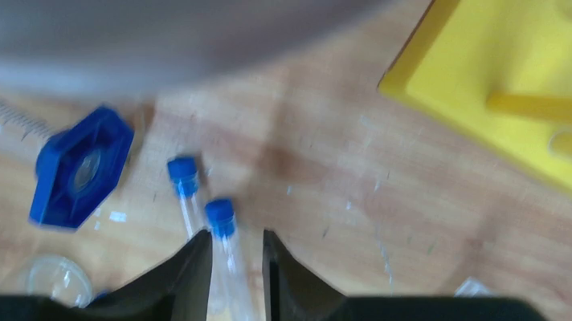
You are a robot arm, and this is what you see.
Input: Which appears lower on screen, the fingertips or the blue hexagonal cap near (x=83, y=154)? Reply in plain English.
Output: The fingertips are lower in the image.
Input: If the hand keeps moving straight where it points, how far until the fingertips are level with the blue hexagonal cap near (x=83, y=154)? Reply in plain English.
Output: The approach-axis offset between the TCP and the blue hexagonal cap near (x=83, y=154) is 1.4cm.
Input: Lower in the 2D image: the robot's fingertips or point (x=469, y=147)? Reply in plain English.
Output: In the 2D image, the robot's fingertips appear lower than point (x=469, y=147).
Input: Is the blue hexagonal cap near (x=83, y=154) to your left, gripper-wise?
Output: yes
